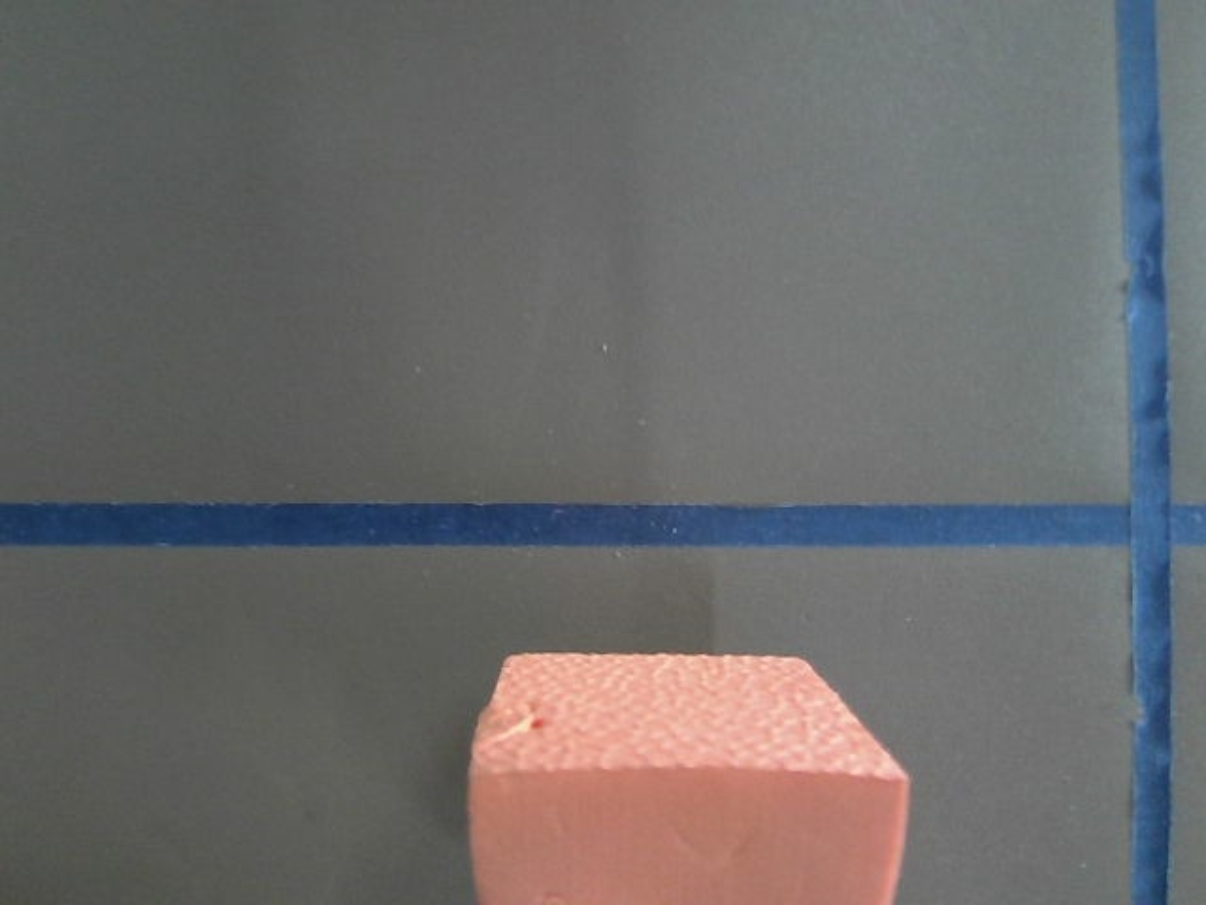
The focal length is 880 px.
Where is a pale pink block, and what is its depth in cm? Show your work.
Location: (668, 777)
Opposite edges: (470, 779), (907, 779)
Apparent span = 907 - 470 = 437 px
Physical span ≈ 6.1 cm
Depth = focal length · physical span / apparent span = 880 · 6.1 / 437 = 12.3 cm
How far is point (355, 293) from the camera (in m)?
0.206
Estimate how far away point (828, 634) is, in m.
0.208
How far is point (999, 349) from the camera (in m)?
0.210
